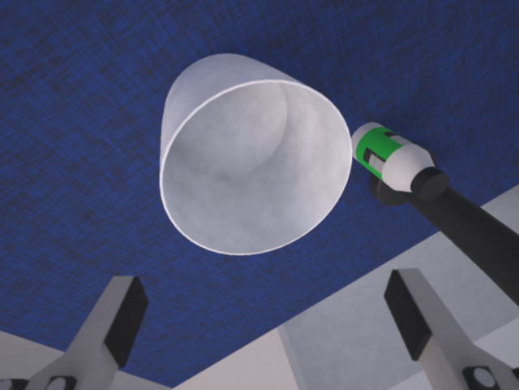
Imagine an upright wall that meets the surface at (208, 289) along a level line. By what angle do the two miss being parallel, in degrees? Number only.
90

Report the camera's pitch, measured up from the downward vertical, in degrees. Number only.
38

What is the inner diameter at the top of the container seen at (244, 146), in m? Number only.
0.125

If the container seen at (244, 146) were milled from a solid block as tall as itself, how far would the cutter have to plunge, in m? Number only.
0.115

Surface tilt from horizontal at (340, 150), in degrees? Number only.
90

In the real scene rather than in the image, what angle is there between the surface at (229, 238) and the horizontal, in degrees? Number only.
90

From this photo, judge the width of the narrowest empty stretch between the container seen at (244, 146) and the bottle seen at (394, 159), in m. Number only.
0.085

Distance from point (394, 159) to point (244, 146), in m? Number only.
0.149

